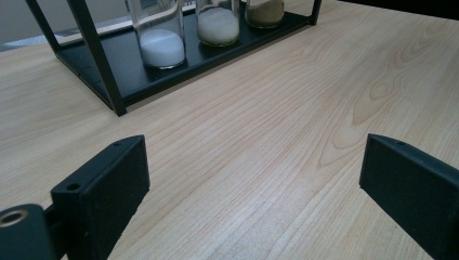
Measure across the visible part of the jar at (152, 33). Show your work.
True span ~ 5.3 cm
Edges: (136, 35), (183, 31)
Span in the image = sqrt((183 - 136)**2 + (35 - 31)**2) = 47 px
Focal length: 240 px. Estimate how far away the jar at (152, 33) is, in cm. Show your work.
Distance from the camera = focal length * true span / span in the image = 240 * 5.3 / 47 = 27.1 cm
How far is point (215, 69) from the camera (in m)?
0.313
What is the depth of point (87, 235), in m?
0.062
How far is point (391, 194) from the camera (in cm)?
7.5
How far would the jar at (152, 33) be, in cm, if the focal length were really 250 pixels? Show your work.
Distance from the camera = focal length * true span / span in the image = 250 * 5.3 / 47 = 28.2 cm
